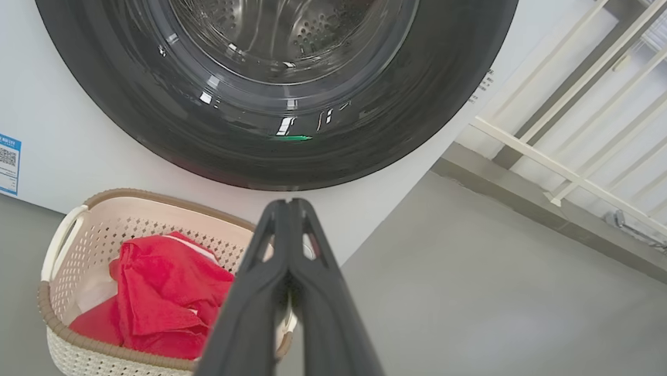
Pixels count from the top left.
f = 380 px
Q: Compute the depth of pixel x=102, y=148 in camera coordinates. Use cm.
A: 47.4cm
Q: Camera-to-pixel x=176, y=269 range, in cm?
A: 46.7cm
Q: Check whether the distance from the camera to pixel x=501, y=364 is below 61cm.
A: no
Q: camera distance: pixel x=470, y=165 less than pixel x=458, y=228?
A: no
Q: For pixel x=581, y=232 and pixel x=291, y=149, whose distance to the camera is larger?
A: pixel x=581, y=232
